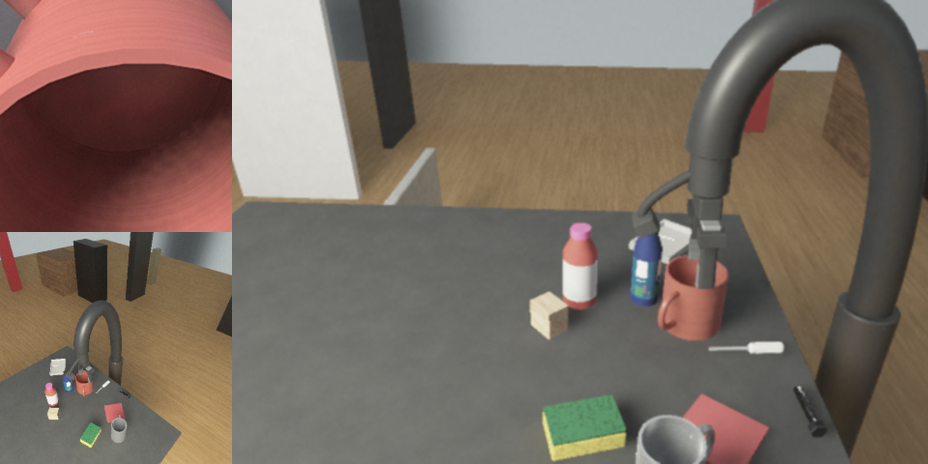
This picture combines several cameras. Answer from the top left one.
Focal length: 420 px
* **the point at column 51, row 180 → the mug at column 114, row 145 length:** 43 mm
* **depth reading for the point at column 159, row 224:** 156 mm
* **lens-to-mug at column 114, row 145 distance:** 196 mm
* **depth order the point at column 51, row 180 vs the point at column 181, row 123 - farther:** the point at column 181, row 123
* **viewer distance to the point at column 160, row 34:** 83 mm
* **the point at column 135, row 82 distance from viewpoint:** 179 mm
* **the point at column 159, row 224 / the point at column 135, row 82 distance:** 59 mm
